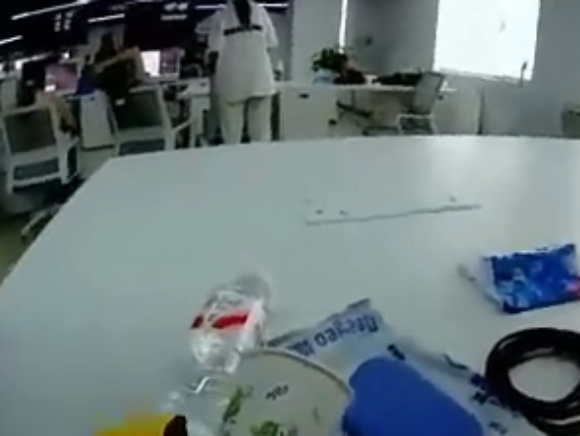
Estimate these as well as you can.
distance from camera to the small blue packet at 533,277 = 15.2 inches.
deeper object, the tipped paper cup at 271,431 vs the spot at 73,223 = The spot at 73,223.
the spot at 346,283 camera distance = 17.0 inches.
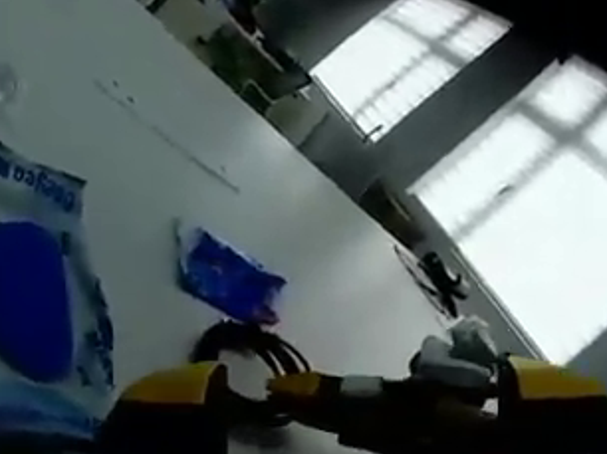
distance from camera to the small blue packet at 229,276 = 17.2 inches.
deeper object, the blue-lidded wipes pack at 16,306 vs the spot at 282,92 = The spot at 282,92.
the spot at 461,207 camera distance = 112.4 inches.
